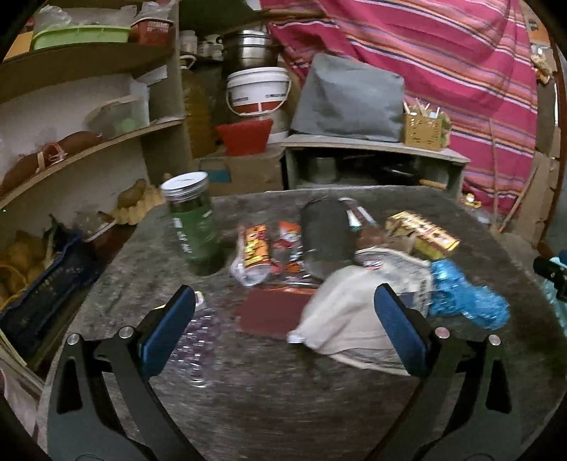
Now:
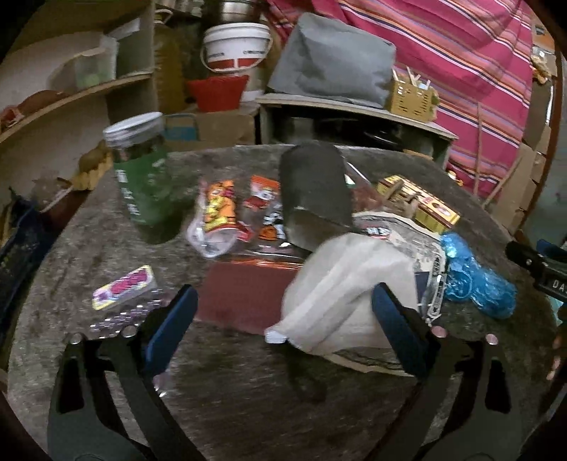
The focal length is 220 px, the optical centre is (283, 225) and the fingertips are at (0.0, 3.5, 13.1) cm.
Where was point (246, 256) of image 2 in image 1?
[276, 285]
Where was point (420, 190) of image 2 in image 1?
[423, 222]
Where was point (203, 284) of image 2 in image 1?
[243, 305]
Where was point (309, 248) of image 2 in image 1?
[323, 277]
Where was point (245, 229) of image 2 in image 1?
[276, 264]
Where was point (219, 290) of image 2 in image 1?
[255, 309]
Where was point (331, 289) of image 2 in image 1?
[332, 305]
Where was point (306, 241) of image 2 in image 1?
[322, 273]
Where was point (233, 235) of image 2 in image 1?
[267, 269]
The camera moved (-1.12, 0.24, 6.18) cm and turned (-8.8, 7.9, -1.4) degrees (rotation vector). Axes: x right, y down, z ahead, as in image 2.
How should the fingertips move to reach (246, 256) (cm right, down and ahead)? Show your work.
Same point in image 1: (276, 285)
Lens distortion: small
With the camera's turn undone = (276, 285) rotated by (8.8, -7.9, 1.4) degrees = (245, 250)
Shift in y = 250 − 256 = -6 px, too small to triangulate
Depth by eye ≈ 18.5 cm
Right of the camera = (x − centre x) × depth / focal length = (246 − 283) × 18.5 / 220 = -3.1 cm
Down from the camera = (y − centre y) × depth / focal length = (256 − 225) × 18.5 / 220 = 2.6 cm
Offset = (right, down, depth) − fingertips = (-3.1, 2.6, 18.5) − (0.0, 3.5, 13.1) = (-3.1, -0.9, 5.4) cm
Between the fingers? no
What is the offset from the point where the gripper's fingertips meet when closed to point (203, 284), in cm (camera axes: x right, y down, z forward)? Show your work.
Same point in image 1: (243, 305)
Lens distortion: too large to triangulate
Depth by eye ≈ 16.0 cm
Right of the camera ≈ -6.3 cm
Down from the camera ≈ 4.6 cm
Offset = (right, down, depth) − fingertips = (-6.3, 4.6, 16.0) − (0.0, 3.5, 13.1) = (-6.3, 1.1, 2.9) cm
Between the fingers? no
